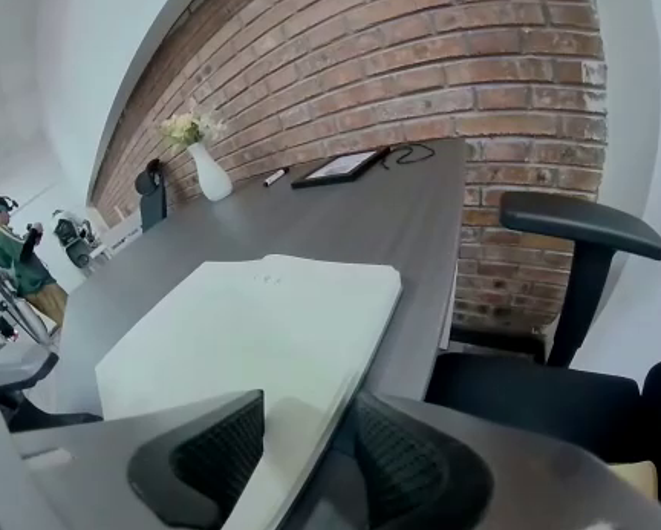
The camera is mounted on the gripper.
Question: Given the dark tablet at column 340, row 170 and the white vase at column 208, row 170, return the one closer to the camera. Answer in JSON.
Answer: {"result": "dark tablet"}

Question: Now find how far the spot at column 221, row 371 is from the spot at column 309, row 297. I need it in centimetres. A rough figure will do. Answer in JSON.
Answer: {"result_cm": 7}

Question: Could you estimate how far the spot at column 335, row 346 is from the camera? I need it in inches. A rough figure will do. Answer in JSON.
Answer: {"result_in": 5}

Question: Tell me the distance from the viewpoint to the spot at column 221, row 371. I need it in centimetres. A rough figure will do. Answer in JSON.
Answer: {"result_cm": 12}

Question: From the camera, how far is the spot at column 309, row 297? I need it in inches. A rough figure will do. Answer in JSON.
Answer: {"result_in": 6}

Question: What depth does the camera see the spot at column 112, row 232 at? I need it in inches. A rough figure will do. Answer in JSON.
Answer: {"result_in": 47}

